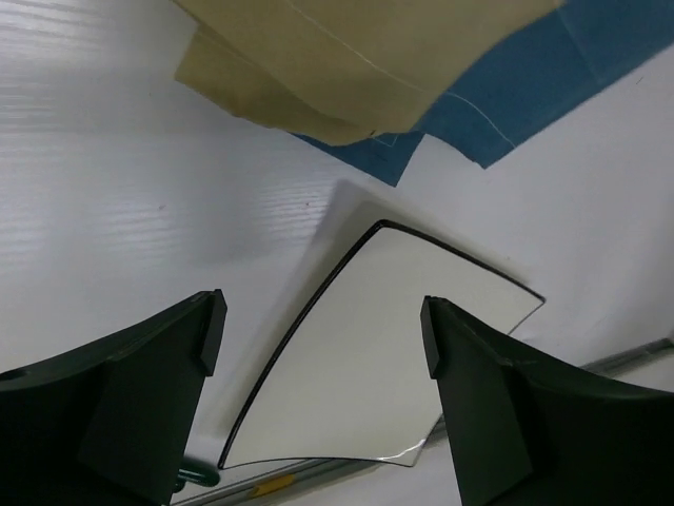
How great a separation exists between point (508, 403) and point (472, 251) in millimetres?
255

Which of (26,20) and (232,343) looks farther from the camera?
(232,343)

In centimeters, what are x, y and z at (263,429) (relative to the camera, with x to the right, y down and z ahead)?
(-5.4, 12.7, 30.2)

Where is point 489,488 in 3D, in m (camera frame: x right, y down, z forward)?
(0.034, 0.051, 0.090)

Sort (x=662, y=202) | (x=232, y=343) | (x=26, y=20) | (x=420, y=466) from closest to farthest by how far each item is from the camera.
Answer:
(x=26, y=20)
(x=232, y=343)
(x=662, y=202)
(x=420, y=466)

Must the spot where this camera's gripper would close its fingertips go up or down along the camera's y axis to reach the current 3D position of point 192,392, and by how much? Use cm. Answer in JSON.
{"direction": "down", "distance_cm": 2.5}

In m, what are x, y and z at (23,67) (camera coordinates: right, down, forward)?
(-0.118, -0.071, 0.155)

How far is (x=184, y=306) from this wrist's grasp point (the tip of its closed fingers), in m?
0.046

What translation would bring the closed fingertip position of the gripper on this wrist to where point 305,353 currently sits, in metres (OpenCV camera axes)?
(-0.016, 0.053, 0.150)

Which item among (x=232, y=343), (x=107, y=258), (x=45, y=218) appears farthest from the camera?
(x=232, y=343)

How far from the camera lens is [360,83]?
0.155 m

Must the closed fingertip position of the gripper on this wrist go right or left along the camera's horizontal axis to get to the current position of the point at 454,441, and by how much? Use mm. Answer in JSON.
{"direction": "right", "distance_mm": 40}

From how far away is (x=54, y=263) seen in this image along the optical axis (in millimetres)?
198

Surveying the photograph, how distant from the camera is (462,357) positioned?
0.360ft

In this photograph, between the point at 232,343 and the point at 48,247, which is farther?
the point at 232,343

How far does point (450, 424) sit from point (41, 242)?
193 mm

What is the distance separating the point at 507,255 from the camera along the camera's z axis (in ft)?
1.128

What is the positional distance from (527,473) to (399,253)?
0.205 metres

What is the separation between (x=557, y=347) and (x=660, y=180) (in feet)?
0.666

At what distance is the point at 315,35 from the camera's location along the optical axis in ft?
0.464

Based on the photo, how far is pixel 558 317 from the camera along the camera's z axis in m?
0.438

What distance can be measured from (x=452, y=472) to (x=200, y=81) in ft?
1.723

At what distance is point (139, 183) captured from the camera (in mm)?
196

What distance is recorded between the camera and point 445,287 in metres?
0.324

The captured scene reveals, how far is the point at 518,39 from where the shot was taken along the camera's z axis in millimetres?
161

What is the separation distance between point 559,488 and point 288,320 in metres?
0.225

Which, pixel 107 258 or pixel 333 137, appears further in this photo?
pixel 107 258
